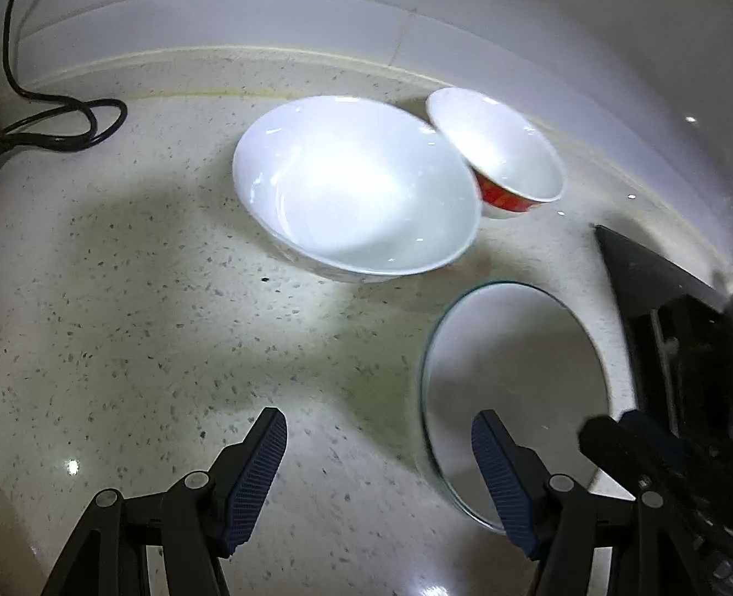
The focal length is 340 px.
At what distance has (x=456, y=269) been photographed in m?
0.19

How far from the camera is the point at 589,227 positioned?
26.6 centimetres

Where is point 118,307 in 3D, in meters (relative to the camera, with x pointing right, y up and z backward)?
(-0.119, -0.002, -0.129)

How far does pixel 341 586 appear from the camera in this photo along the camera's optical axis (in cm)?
10.7

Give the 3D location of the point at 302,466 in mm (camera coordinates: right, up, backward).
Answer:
(-28, -70, -128)

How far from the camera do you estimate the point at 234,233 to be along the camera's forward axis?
16.1cm

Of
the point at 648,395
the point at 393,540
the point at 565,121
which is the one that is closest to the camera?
the point at 393,540

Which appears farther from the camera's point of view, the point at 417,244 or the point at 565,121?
the point at 565,121

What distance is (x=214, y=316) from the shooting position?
0.468 feet

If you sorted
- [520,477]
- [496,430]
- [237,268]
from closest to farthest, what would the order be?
[520,477] → [496,430] → [237,268]

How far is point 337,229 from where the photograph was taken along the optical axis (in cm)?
17.8

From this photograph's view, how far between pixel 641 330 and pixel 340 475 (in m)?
0.29

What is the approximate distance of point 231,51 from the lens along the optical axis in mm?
206

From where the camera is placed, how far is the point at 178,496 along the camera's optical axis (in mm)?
61

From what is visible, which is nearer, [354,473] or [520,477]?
[520,477]

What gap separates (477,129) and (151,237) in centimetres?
24.9

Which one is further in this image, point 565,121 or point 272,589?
point 565,121

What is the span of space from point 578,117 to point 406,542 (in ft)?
1.36

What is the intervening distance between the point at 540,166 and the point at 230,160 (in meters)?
0.24

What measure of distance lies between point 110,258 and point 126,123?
118mm

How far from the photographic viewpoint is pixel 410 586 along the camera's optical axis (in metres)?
0.11

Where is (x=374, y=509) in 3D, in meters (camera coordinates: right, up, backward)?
(0.003, -0.092, -0.127)

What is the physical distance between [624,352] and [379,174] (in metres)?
0.24
